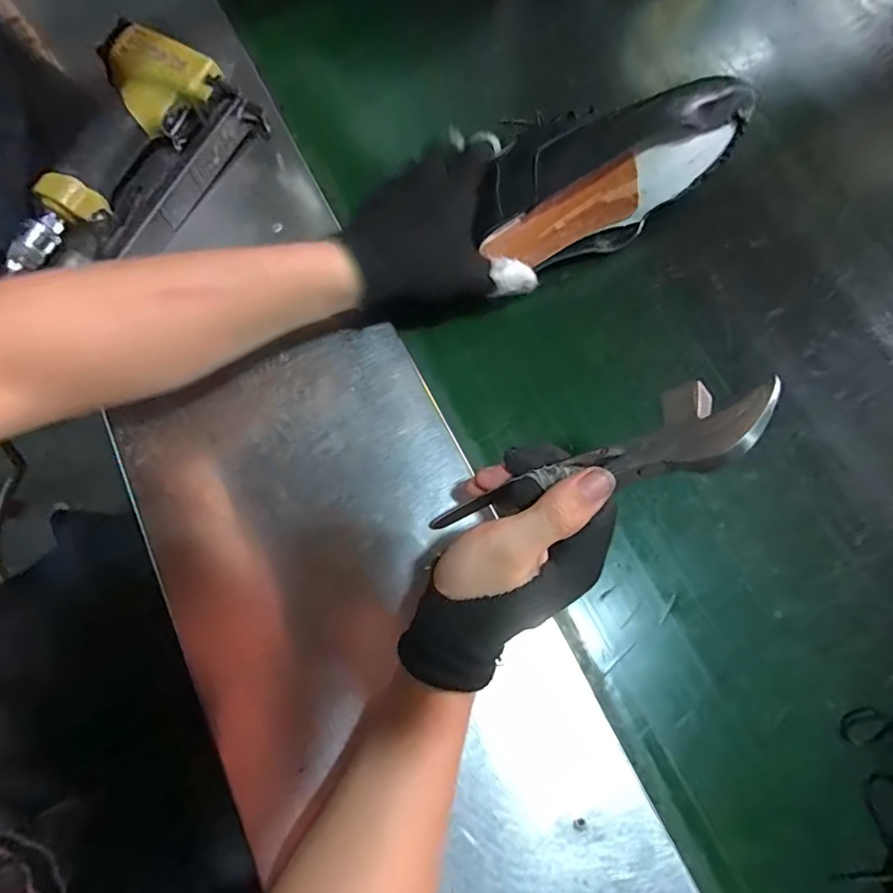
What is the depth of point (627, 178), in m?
0.367
